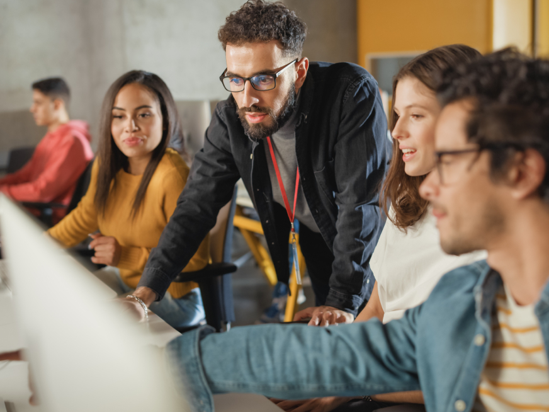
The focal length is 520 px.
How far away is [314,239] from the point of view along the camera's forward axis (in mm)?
1842

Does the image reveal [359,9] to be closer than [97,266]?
No

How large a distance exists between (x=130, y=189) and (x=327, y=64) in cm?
84

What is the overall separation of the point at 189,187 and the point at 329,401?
835 millimetres

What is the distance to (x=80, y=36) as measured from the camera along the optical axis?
198 inches

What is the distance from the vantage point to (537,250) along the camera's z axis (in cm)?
65

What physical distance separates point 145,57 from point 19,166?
5.23ft

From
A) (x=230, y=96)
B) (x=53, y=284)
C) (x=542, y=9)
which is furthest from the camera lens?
(x=542, y=9)

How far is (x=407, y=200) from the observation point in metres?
1.19

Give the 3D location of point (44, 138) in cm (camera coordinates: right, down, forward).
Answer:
(-156, -46, 355)

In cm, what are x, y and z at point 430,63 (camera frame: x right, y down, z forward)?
(33, -30, 110)

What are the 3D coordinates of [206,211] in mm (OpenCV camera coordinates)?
(-211, 17, 1622)

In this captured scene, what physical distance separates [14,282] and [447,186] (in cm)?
69

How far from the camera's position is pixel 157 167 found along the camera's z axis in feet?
6.13

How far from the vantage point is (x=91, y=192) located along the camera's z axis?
199cm

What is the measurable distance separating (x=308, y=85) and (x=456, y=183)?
3.13 ft

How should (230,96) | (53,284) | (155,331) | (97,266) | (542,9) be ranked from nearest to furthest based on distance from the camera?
(53,284)
(155,331)
(230,96)
(97,266)
(542,9)

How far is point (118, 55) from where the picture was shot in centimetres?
501

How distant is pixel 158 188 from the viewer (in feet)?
6.00

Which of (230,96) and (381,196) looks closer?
(381,196)

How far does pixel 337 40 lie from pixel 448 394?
5.79 metres

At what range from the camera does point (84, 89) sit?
5062 mm

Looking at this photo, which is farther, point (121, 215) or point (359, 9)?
point (359, 9)
